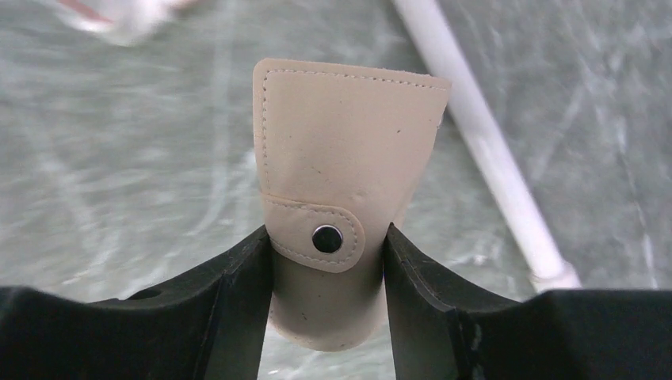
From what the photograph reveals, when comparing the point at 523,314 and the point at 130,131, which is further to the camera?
the point at 130,131

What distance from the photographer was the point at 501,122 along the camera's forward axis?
0.285 metres

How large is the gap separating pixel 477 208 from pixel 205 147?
229 mm

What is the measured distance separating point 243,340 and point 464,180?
0.778 ft

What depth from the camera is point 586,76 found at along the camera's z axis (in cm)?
28.6

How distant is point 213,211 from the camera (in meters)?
0.276

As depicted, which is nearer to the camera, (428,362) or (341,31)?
(428,362)

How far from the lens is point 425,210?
0.289 meters

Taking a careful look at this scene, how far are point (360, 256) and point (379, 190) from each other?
0.026 meters

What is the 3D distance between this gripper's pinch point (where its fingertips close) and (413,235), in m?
0.158

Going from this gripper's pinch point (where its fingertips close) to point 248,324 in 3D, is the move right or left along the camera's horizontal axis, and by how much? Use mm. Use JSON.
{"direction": "left", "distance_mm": 22}

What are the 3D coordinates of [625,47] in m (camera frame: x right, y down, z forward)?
(0.238, -0.118, 0.285)

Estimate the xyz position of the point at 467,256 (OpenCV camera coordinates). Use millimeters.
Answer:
(109, 58, 297)

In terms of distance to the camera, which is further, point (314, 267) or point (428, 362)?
point (314, 267)

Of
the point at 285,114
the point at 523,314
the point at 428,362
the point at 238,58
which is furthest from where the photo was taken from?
the point at 238,58

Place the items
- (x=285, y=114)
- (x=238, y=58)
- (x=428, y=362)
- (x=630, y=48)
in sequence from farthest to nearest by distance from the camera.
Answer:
(x=630, y=48), (x=238, y=58), (x=285, y=114), (x=428, y=362)

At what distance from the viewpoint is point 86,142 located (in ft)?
0.862

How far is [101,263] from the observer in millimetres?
275

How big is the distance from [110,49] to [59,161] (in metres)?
0.095

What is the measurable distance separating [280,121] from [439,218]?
210 mm

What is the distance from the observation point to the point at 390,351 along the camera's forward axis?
302 mm

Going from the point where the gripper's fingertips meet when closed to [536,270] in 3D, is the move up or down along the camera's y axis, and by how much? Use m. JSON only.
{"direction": "down", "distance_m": 0.049}

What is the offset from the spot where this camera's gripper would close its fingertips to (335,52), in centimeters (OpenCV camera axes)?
(0.1, -12.5, 11.9)

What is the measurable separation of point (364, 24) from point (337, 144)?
0.192m

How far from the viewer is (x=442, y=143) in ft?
0.929

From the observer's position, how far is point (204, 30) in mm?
259

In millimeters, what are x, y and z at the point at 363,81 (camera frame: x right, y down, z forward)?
(7, -34, 108)
